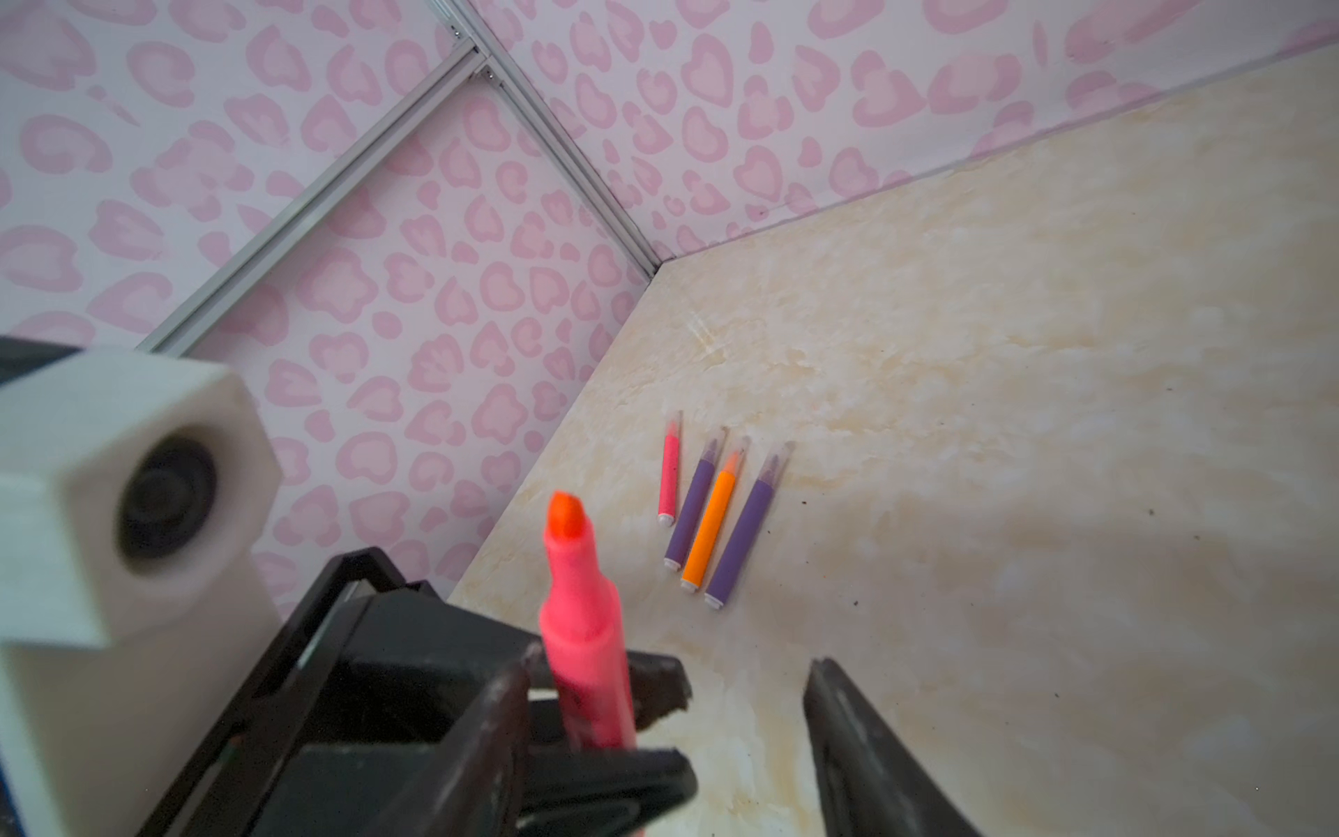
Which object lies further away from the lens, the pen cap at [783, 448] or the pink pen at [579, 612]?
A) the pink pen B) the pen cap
B
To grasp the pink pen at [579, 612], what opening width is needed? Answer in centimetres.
1.4 centimeters
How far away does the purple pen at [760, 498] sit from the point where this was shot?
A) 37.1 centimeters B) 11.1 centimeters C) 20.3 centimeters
A
